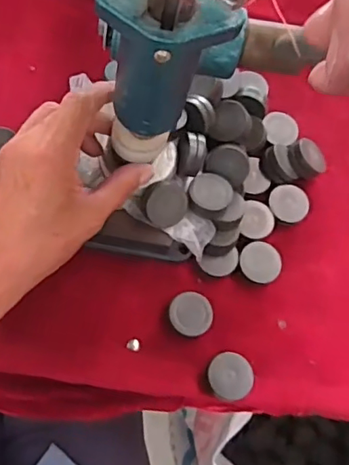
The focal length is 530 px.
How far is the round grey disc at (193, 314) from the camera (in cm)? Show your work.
Edge pixels: (190, 291), (190, 338)
Real size ≈ 3.5 cm
Size in the image = 338 − 291 = 47 px
Depth = focal length × real size ÷ size in the image = 530 × 3.5 ÷ 47 = 39.5 cm
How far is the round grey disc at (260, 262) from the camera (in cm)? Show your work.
Edge pixels: (260, 241), (260, 284)
Real size ≈ 3.4 cm
Size in the image = 284 − 241 = 43 px
Depth = focal length × real size ÷ size in the image = 530 × 3.4 ÷ 43 = 41.9 cm
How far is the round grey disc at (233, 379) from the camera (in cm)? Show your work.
Edge pixels: (230, 351), (230, 401)
Real size ≈ 3.6 cm
Size in the image = 401 − 351 = 50 px
Depth = focal length × real size ÷ size in the image = 530 × 3.6 ÷ 50 = 38.2 cm
